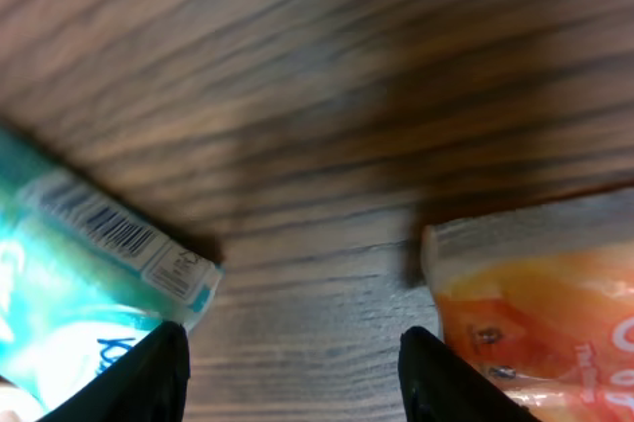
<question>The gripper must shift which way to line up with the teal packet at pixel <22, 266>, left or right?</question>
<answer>left</answer>
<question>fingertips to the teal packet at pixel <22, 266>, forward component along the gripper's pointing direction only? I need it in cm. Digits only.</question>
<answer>1.3</answer>
